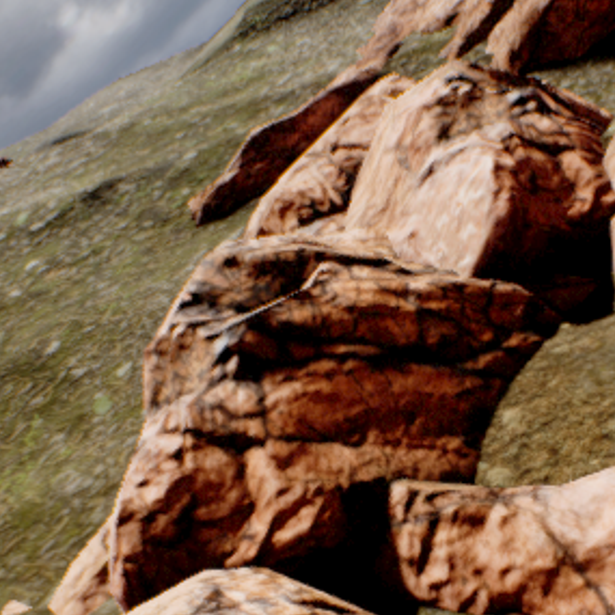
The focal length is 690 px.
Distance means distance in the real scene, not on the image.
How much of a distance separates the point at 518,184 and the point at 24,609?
78.5 ft

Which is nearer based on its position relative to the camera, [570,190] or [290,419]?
[290,419]

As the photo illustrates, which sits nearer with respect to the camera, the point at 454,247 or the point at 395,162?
the point at 454,247

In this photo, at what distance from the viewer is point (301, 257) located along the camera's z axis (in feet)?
87.3

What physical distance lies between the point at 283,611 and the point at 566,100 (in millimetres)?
27306

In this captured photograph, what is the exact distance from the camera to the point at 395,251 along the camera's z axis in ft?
103

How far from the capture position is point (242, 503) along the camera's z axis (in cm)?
2024

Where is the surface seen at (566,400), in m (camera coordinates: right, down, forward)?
(8.34, 2.97, 21.13)

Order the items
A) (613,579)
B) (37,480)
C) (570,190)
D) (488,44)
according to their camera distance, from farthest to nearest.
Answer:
1. (488,44)
2. (37,480)
3. (570,190)
4. (613,579)

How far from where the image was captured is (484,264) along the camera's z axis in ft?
88.3

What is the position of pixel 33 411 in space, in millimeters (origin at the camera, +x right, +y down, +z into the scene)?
(-13571, 5636, 37174)

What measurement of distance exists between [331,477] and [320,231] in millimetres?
19908

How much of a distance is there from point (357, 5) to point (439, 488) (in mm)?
64026

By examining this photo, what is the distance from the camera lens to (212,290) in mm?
26411

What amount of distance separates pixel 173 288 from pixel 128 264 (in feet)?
28.1

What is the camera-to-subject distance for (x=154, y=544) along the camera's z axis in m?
19.6

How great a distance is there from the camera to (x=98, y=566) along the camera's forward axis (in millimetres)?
24673

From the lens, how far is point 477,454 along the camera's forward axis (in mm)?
21141

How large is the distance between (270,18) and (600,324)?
66.6 meters

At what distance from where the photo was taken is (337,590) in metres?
19.5

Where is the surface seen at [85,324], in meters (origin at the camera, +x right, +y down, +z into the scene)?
(-12.22, 1.49, 42.21)

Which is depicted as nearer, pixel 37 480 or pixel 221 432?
pixel 221 432

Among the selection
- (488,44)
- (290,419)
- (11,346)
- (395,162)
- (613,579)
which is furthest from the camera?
(488,44)
